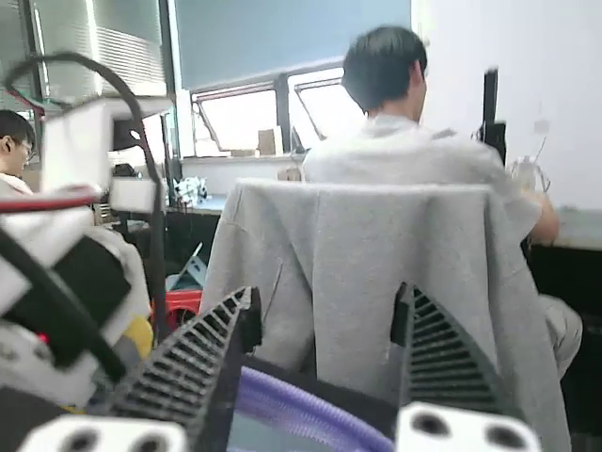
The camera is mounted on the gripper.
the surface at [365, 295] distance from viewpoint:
54 centimeters.
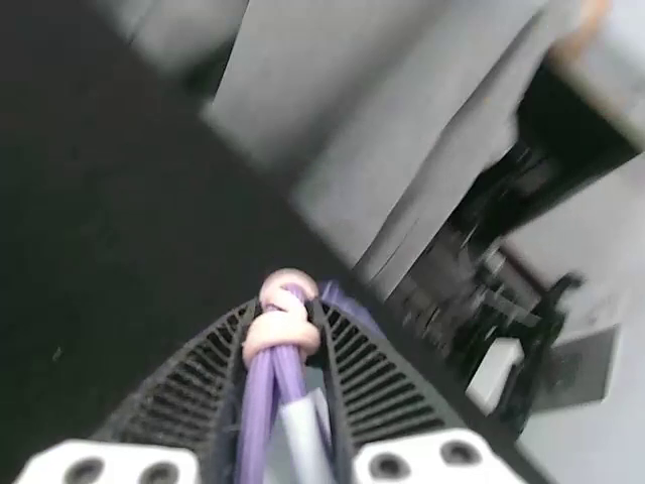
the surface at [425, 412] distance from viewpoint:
9 centimeters.
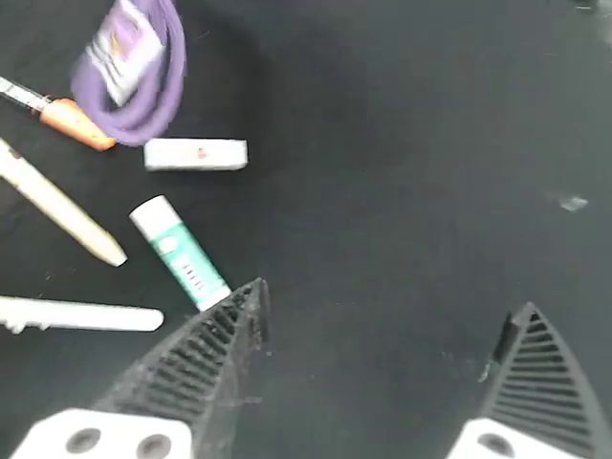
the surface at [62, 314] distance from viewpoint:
26 centimeters.
